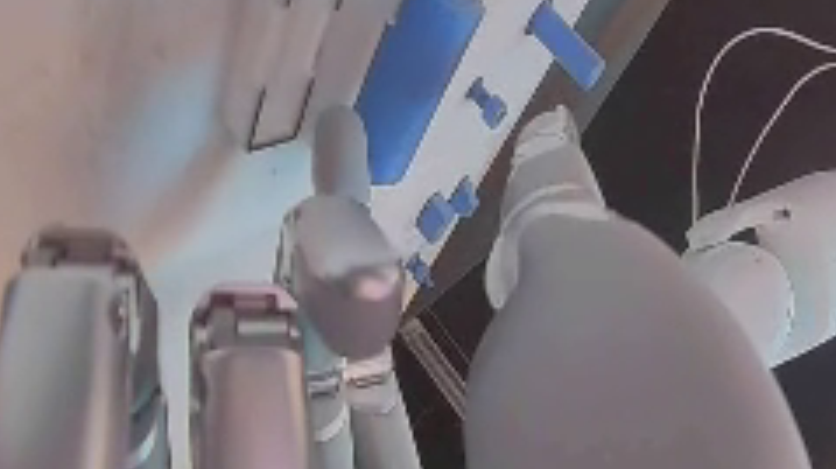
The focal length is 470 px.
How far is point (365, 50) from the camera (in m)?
0.134
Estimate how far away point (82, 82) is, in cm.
8.1
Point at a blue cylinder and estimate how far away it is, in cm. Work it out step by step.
Position in the image: (431, 33)
Endpoints: (374, 54), (446, 89)
Span in the image = sqrt((446 - 374)^2 + (89 - 54)^2) = 80 px
Physical span: about 2.4 cm
Distance = focal length * physical span / span in the image = 470 * 2.4 / 80 = 14.1 cm
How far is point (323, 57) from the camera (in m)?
0.124
